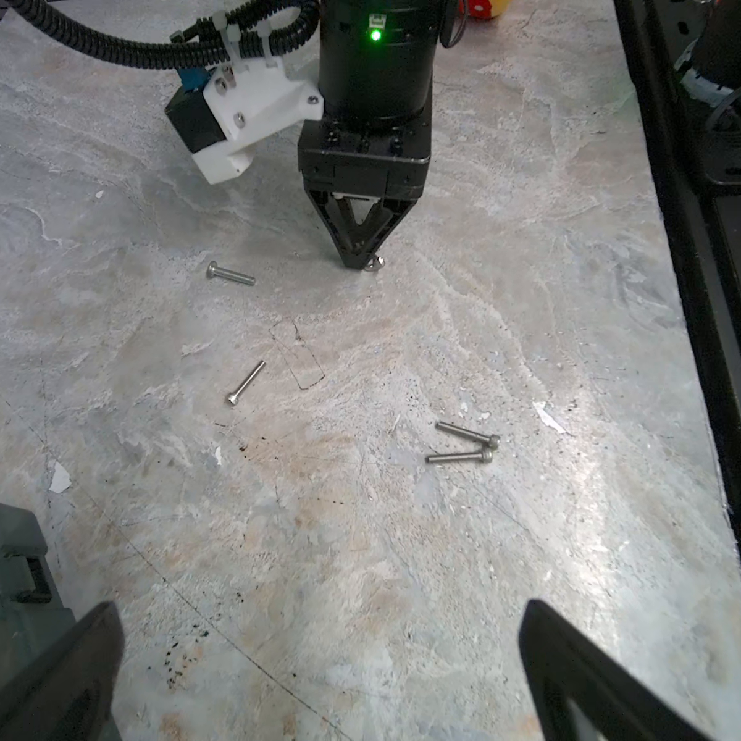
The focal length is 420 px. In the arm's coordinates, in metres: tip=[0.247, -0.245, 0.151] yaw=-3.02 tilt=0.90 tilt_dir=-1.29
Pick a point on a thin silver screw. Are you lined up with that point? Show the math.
Thin silver screw: pixel (232, 397)
Spot straight below the gripper: (376, 585)
Offset right in the picture ~ -0.092 m
Offset up in the picture ~ 0.108 m
Picture right, in the arm's axes = (cos(yaw), sin(yaw)) = (cos(-3.02), sin(-3.02)) = (-0.993, -0.121)
Picture up, in the arm's axes = (-sin(yaw), cos(yaw)) = (0.121, -0.993)
Move = offset right * picture right + offset up * picture up = -0.092 * (-0.993, -0.121) + 0.108 * (0.121, -0.993) = (0.104, -0.096) m
Goal = tip + move = (0.247, -0.245) + (0.104, -0.096) = (0.351, -0.341) m
Length of the move = sqrt(0.104**2 + (-0.096)**2) = 0.142 m
Lined up (within 0.02 m)? 0.142 >= 0.02, so no
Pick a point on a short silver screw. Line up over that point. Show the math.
Short silver screw: pixel (487, 441)
Spot straight below the gripper: (376, 585)
Offset right in the picture ~ 0.069 m
Offset up in the picture ~ 0.072 m
Picture right, in the arm's axes = (cos(yaw), sin(yaw)) = (cos(-3.02), sin(-3.02)) = (-0.993, -0.121)
Picture up, in the arm's axes = (-sin(yaw), cos(yaw)) = (0.121, -0.993)
Move = offset right * picture right + offset up * picture up = 0.069 * (-0.993, -0.121) + 0.072 * (0.121, -0.993) = (-0.060, -0.080) m
Goal = tip + move = (0.247, -0.245) + (-0.060, -0.080) = (0.187, -0.325) m
Length of the move = sqrt((-0.060)**2 + (-0.080)**2) = 0.100 m
Lined up already (within 0.02 m)? 0.100 >= 0.02, so no
